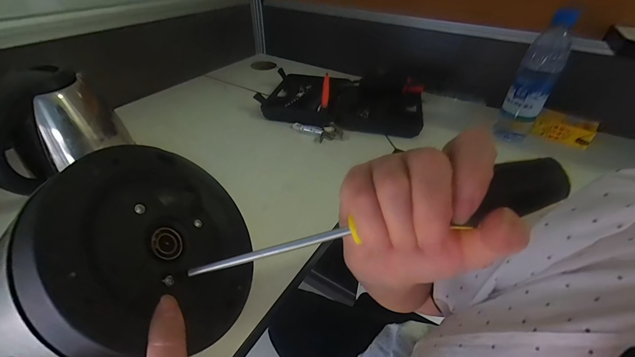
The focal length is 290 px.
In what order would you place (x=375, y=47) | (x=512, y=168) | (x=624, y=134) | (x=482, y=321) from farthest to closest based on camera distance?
(x=375, y=47)
(x=624, y=134)
(x=482, y=321)
(x=512, y=168)

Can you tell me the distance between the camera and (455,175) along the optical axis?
13.4 centimetres

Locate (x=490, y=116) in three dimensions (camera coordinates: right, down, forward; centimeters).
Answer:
(38.3, -13.7, 65.0)

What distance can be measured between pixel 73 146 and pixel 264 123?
12.75 inches

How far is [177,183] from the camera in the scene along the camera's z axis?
0.239m

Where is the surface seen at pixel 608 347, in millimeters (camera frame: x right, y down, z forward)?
(156, 90, 157)

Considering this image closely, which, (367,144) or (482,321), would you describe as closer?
(482,321)

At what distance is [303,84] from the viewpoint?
2.389ft

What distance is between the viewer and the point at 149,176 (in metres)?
0.219

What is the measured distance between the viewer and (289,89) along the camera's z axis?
0.734 metres

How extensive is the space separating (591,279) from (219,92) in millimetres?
740

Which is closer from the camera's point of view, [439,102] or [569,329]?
[569,329]

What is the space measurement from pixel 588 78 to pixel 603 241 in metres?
0.471

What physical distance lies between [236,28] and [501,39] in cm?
69.0

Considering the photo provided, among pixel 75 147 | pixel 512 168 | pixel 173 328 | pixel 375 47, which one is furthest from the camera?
pixel 375 47

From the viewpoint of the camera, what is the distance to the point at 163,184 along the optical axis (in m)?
0.227

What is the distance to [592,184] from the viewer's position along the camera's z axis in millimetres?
208

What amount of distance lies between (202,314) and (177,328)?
0.120 feet

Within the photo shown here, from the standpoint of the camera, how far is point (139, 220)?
200mm

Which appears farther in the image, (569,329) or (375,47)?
(375,47)

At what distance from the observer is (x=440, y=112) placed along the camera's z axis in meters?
0.666

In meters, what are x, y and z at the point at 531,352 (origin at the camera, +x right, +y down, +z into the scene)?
(0.135, 0.110, 0.185)

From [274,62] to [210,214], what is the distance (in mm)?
779
